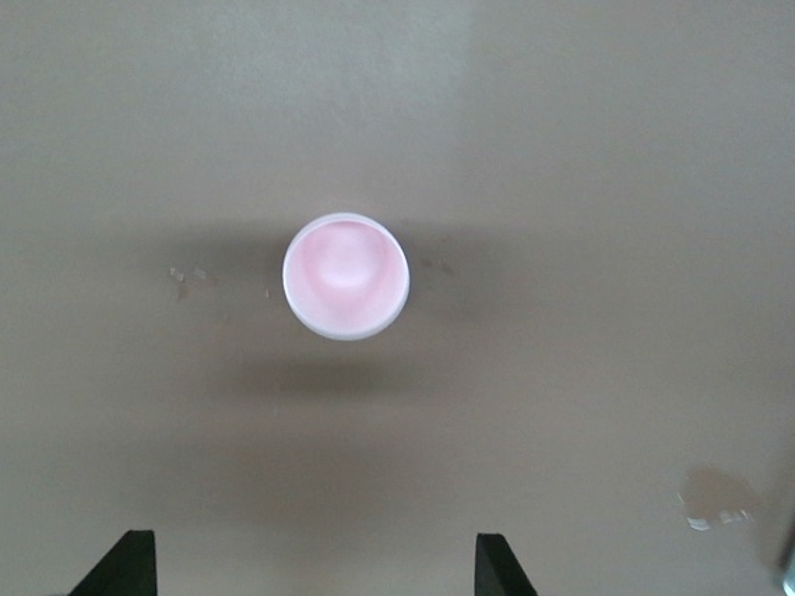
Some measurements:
Before I do anything, I need to know how wide the wet stain located at (716, 496) is.
=> 6.5 cm
Ranking the pink cup located at (345, 272) and the wet stain located at (716, 496) by distance from the camera, which comes out farther?
=> the wet stain
